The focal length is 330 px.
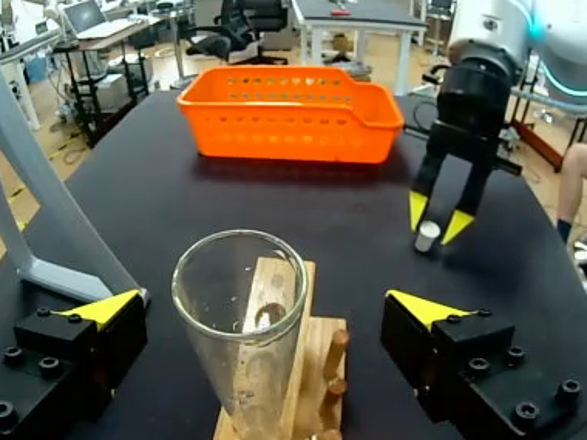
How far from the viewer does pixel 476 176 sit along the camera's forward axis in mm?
285

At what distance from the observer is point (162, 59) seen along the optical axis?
3288 mm

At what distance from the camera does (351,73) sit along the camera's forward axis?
2057mm

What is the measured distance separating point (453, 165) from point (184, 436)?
45.3 centimetres

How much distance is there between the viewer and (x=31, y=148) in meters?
0.155

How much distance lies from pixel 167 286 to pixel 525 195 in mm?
471

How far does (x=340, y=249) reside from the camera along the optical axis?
0.325 meters

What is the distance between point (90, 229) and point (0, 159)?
277.5 cm

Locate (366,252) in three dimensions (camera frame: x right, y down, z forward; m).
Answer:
(0.073, 0.033, 0.321)

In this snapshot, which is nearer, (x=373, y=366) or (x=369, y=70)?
(x=373, y=366)

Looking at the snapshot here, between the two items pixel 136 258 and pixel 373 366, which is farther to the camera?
pixel 136 258

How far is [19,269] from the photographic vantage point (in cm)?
25.8

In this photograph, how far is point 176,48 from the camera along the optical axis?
2212 mm

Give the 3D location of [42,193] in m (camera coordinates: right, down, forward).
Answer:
(-0.162, -0.012, 0.168)

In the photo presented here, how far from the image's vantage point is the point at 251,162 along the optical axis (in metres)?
0.430

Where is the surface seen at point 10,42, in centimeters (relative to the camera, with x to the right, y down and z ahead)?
(-387.4, -231.1, 271.4)

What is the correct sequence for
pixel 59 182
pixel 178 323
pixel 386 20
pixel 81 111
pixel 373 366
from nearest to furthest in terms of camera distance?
pixel 59 182 → pixel 373 366 → pixel 178 323 → pixel 386 20 → pixel 81 111

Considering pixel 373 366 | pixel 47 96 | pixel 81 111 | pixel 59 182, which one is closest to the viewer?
pixel 59 182

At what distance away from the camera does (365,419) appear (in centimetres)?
20.4

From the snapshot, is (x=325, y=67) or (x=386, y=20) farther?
(x=386, y=20)

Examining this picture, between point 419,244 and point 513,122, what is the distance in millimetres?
2537

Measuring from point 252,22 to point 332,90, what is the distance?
2.643m

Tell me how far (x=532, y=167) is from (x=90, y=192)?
7.798 ft
